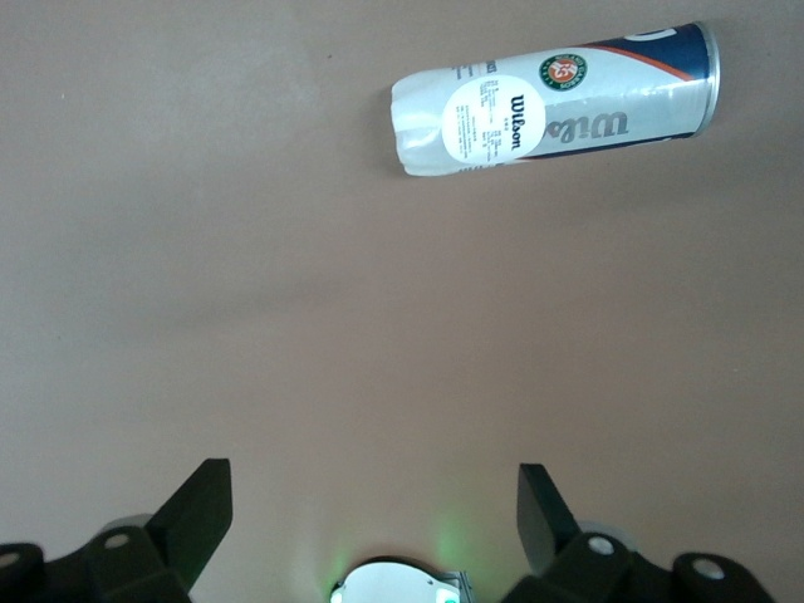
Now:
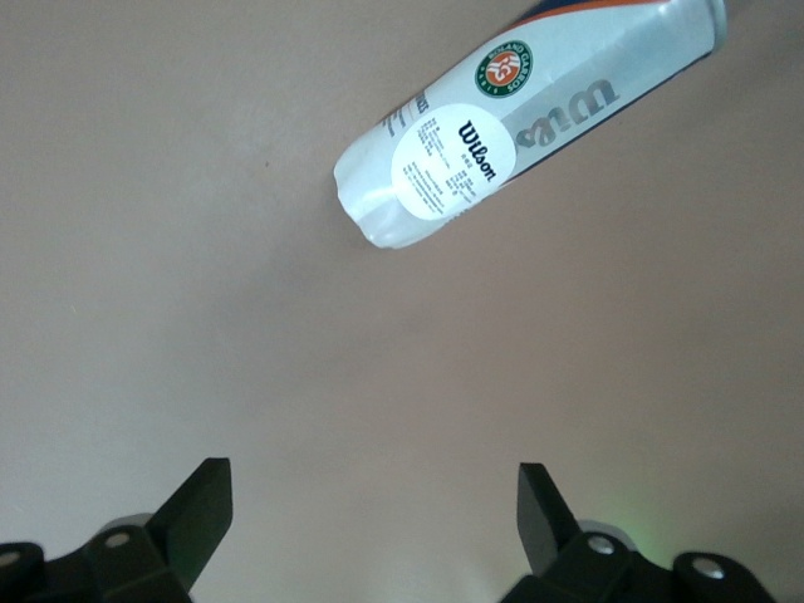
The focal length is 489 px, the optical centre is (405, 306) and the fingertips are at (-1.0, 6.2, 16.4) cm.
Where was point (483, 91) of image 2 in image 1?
[542, 78]
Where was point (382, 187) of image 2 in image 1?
[433, 113]
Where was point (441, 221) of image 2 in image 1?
[460, 165]
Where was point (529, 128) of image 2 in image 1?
[560, 122]
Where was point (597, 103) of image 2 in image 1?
[612, 129]
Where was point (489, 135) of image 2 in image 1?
[531, 112]
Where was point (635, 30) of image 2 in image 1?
[659, 90]
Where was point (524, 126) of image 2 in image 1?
[558, 119]
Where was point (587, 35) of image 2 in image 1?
[628, 76]
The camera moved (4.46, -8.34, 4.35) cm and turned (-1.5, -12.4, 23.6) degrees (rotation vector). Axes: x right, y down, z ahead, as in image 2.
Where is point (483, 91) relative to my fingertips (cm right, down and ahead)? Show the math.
Same point in image 1: (542, 78)
Lens distortion: small
Corrected for the turn = (542, 78) rotated by (1.5, 12.4, -23.6) degrees = (546, -15)
Disparity in y = -15 − 91 = -106 px
Pixels from centre = -15 − 306 = -321 px
Depth = (focal length × move down − pixels from centre × move ahead) / disparity = (489 × (-8.34) − (-321) × 4.35) / (-106) = (-4078.26 − (-1396.35)) / (-106) = -2681.91 / (-106) = 25.3 cm
Right of the camera ≈ 4.0 cm
Down from the camera ≈ -11.3 cm
Offset = (right, down, depth) − fingertips = (4.0, -11.3, 25.3) − (-1.0, 6.2, 16.4) = (5.0, -17.5, 8.9) cm
Is that point where the fingertips would close? no
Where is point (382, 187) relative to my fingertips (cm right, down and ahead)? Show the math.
Same point in image 1: (433, 113)
Lens distortion: small
Corrected for the turn = (433, 113) rotated by (1.5, 12.4, -23.6) degrees = (454, 78)
Disparity in y = 78 − 187 = -109 px
Pixels from centre = 78 − 306 = -228 px
Depth = (focal length × move down − pixels from centre × move ahead) / disparity = (489 × (-8.34) − (-228) × 4.35) / (-109) = (-4078.26 − (-991.8)) / (-109) = -3086.46 / (-109) = 28.3 cm
Right of the camera = (x − centre x) × depth / focal length = (382 − 405) × 28.3 / 489 = -1.3 cm
Down from the camera = (y − centre y) × depth / focal length = (187 − 306) × 28.3 / 489 = -6.9 cm
Offset = (right, down, depth) − fingertips = (-1.3, -6.9, 28.3) − (-1.0, 6.2, 16.4) = (-0.3, -13.1, 11.9) cm
Is that point where the fingertips would close? no
